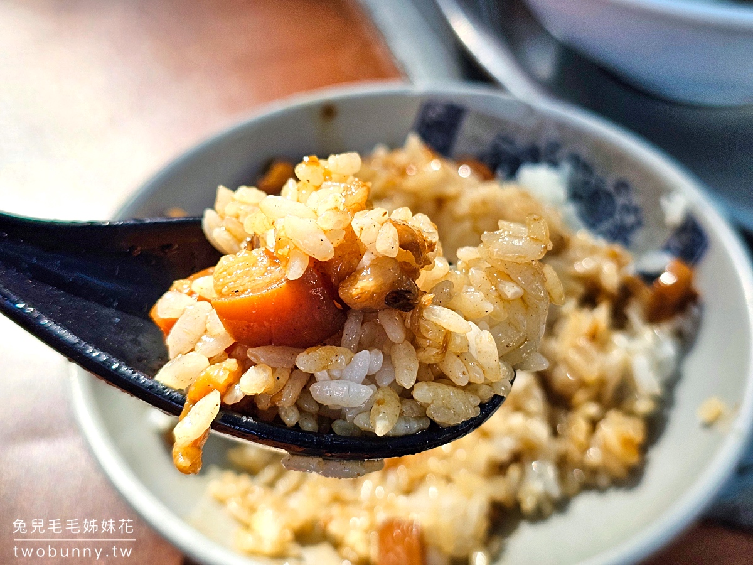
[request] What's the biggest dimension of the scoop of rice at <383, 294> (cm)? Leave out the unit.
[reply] 5.0
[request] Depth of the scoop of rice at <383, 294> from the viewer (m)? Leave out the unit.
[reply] 0.087
